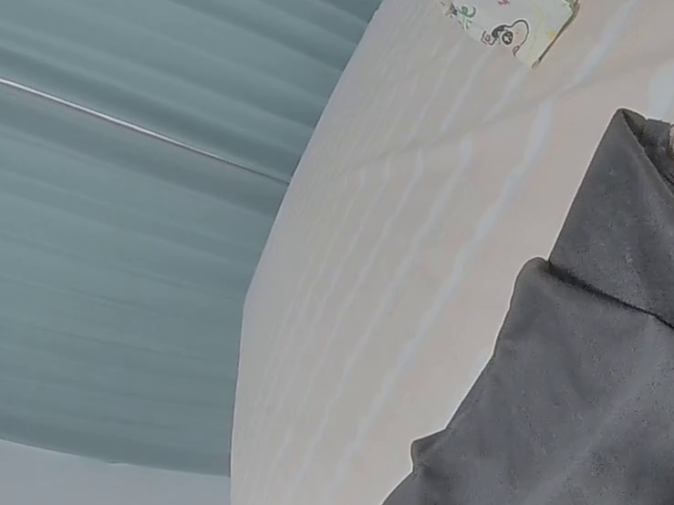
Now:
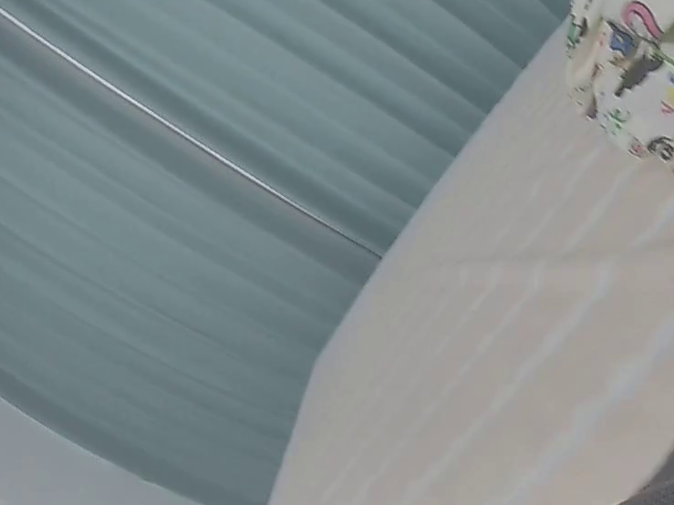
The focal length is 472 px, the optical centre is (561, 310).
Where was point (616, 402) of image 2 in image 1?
[479, 240]
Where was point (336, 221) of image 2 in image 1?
[239, 158]
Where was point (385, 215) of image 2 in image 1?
[286, 141]
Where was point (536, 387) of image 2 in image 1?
[426, 249]
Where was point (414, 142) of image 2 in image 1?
[304, 64]
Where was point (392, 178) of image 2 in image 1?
[288, 103]
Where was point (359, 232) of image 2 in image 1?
[265, 164]
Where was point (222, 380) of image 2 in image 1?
[161, 342]
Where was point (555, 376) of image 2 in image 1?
[438, 236]
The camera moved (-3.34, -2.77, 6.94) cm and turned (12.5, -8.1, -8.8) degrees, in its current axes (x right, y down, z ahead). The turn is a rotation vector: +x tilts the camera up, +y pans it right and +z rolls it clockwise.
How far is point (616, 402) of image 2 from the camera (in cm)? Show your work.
Match in image 1: (479, 240)
Lens distortion: small
With the camera's turn undone = (479, 240) rotated by (-12.5, 8.1, 8.8) degrees = (551, 337)
Disparity in x = 551 − 616 = -65 px
Pixels from centre = 551 − 561 = -10 px
Depth = (focal length × move right − pixels from centre × move ahead) / disparity = (472 × (-3.34) − (-10) × 6.94) / (-65) = (-1576.48 − (-69.4)) / (-65) = -1507.08 / (-65) = 23.2 cm
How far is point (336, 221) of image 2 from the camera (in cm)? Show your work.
Match in image 1: (239, 158)
Lens distortion: too large to triangulate
Depth ≈ 149.0 cm
